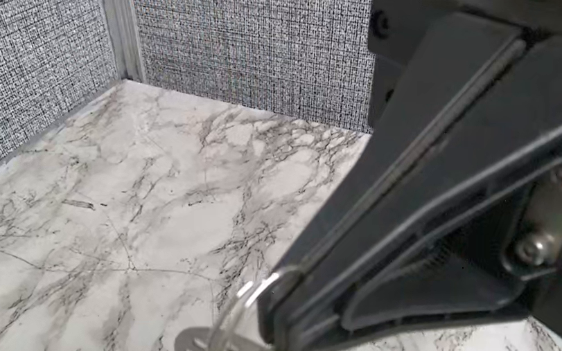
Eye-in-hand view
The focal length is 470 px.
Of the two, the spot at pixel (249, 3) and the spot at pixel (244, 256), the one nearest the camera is the spot at pixel (244, 256).
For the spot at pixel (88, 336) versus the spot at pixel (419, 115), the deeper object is the spot at pixel (88, 336).
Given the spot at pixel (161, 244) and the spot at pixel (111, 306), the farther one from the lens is the spot at pixel (161, 244).
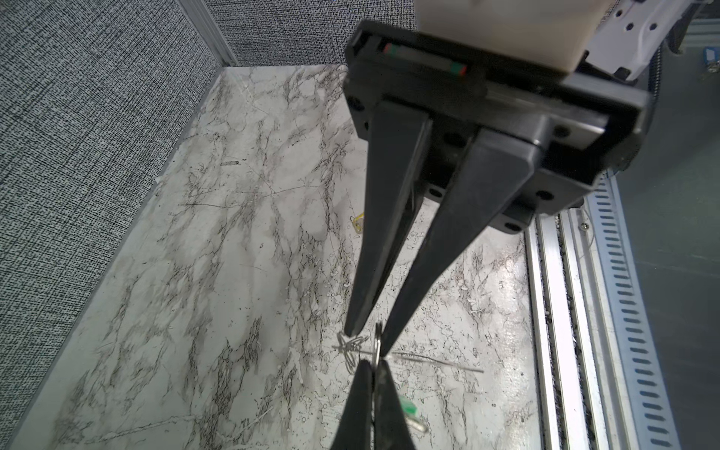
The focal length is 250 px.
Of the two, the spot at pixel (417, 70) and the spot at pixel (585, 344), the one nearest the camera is the spot at pixel (417, 70).
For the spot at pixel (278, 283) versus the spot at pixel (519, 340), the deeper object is the spot at pixel (278, 283).
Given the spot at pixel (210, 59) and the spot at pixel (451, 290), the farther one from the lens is the spot at pixel (210, 59).
